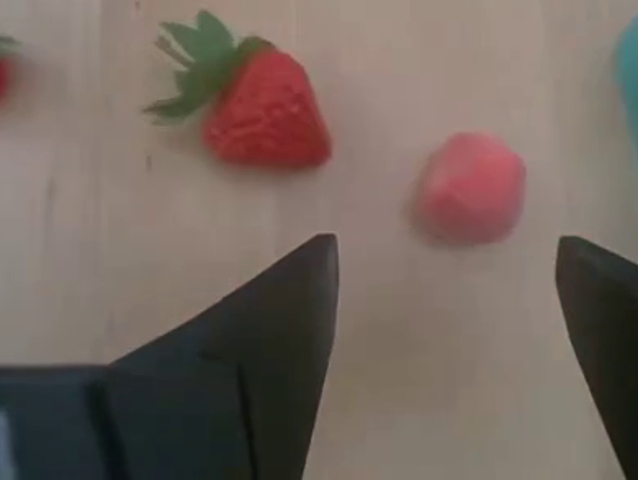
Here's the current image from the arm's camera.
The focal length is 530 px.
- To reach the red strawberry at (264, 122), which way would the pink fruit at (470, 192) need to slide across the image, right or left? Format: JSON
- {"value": "left"}
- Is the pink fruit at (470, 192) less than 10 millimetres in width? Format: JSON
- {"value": false}
